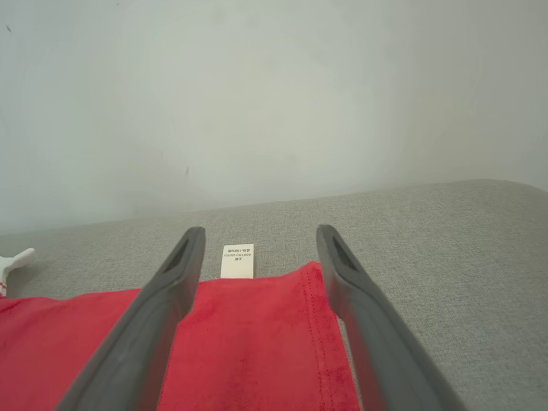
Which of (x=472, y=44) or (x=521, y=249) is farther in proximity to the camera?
(x=472, y=44)

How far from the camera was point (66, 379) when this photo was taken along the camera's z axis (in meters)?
0.16

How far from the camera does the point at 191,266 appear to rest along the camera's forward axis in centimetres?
9.1

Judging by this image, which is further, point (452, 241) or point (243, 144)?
point (243, 144)

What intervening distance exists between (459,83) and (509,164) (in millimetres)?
176

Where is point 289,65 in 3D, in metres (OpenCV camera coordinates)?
(0.022, -0.197, 0.408)

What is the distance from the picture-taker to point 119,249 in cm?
28.2

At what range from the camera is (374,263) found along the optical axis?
0.719ft

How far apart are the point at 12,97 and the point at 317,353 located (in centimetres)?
56.7

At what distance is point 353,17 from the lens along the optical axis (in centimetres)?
38.1

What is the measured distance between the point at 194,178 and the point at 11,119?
303mm

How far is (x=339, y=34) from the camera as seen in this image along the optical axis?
39.0 centimetres

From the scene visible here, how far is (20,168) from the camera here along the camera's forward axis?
0.48m

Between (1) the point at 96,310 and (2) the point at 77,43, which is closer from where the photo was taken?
(1) the point at 96,310

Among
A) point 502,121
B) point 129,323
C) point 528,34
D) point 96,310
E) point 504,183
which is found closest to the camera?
point 129,323

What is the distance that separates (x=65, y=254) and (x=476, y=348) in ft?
1.20

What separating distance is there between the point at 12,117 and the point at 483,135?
75.3 cm

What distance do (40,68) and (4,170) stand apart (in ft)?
0.68

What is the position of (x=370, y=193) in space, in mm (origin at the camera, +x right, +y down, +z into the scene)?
(112, -14, 328)

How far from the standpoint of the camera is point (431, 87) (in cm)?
41.9

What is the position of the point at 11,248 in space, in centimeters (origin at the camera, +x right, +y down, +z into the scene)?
(-31.3, 5.0, 31.8)

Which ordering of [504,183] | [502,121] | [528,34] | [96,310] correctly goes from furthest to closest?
[502,121] > [528,34] > [504,183] > [96,310]

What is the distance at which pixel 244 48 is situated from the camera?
39.8 cm
